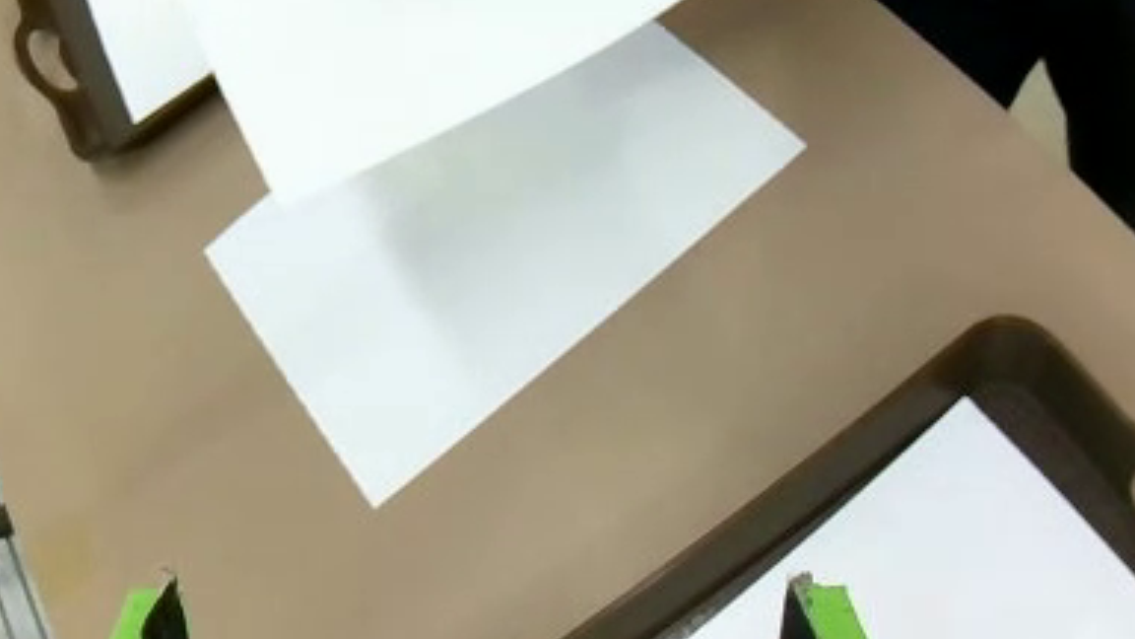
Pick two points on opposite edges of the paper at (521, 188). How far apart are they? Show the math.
Actual size ≈ 29.4 cm
Opposite edges: (287, 381), (690, 51)
Size in pixels = √((690 − 287)² + (381 − 51)²) = 521 px
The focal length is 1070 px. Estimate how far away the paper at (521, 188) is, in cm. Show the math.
Depth = focal length × actual size ÷ size in pixels = 1070 × 29.4 ÷ 521 = 60.4 cm
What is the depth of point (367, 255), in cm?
60.2
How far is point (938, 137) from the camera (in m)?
0.521
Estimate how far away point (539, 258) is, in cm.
56.6
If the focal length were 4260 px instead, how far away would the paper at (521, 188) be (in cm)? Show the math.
Depth = focal length × actual size ÷ size in pixels = 4260 × 29.4 ÷ 521 = 240.4 cm
